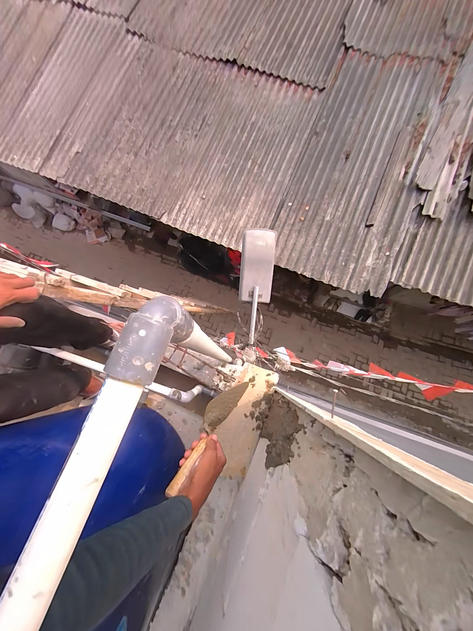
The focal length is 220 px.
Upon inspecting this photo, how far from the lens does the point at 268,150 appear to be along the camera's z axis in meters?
1.991

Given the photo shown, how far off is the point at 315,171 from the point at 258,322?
5.290 ft

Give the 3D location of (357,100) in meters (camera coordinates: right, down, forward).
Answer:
(1.026, -1.825, 1.889)

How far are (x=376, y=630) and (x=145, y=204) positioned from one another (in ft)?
7.648

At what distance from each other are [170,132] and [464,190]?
2.493 metres

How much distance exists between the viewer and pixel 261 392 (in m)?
0.695

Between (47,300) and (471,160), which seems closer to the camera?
(47,300)

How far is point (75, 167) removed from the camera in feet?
6.550

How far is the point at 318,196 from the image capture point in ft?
6.142

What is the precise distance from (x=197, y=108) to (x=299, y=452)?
2.878m

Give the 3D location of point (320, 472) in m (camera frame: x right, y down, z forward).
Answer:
(0.103, 0.192, 0.271)

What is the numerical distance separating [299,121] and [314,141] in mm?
310

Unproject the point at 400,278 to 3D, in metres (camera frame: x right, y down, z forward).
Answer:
(1.257, -0.285, 1.702)

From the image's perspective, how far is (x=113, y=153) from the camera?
6.534 feet

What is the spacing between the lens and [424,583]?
0.123 meters

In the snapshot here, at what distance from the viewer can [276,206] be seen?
190.5cm

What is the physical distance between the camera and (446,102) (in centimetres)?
175.4

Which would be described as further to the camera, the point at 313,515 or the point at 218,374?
the point at 218,374

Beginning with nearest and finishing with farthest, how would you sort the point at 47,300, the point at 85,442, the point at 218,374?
the point at 85,442
the point at 47,300
the point at 218,374

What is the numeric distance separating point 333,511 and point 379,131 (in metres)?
2.582

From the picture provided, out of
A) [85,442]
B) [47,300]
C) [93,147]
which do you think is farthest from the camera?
[93,147]

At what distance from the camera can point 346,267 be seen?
68.55 inches

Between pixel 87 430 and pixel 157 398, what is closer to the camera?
pixel 87 430
